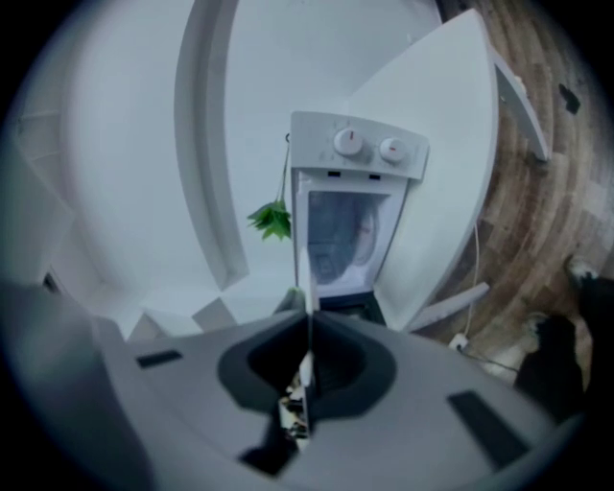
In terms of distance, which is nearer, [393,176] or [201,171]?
[393,176]

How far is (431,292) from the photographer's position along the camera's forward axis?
0.218 m

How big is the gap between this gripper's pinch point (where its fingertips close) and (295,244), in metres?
0.203

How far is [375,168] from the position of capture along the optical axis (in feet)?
0.672

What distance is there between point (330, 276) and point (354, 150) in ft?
1.294

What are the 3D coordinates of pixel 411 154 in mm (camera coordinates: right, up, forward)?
(170, 148, 192)

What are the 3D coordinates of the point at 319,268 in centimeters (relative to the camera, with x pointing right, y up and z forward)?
(3.7, -9.3, 51.9)

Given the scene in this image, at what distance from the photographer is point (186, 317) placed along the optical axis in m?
0.617

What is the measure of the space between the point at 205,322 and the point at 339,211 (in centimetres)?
96.6

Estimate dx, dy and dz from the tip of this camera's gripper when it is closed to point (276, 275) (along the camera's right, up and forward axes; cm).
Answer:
(-20.9, -16.5, 81.1)

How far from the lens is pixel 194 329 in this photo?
0.686 m

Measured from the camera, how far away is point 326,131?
172mm

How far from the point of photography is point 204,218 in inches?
25.31

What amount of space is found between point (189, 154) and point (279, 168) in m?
0.420

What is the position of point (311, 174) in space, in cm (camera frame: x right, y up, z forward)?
(0.2, 11.6, 23.1)

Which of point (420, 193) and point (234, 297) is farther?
point (234, 297)

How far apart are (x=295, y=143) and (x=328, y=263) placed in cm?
43.7

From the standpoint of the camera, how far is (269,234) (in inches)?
14.70

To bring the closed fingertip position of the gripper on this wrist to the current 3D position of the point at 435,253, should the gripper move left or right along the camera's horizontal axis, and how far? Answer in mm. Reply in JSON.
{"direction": "right", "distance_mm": 232}

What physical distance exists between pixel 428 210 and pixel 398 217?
0.086 metres

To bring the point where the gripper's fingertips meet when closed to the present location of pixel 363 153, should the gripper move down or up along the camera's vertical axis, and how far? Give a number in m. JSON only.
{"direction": "up", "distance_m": 0.187}

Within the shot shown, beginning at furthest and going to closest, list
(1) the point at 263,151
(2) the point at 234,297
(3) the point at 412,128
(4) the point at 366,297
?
(2) the point at 234,297 → (1) the point at 263,151 → (4) the point at 366,297 → (3) the point at 412,128

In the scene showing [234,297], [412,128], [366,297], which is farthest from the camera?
[234,297]

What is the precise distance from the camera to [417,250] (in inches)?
10.04

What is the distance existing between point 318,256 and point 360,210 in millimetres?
246

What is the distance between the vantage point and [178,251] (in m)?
0.604

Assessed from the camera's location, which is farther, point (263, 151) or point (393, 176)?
point (263, 151)
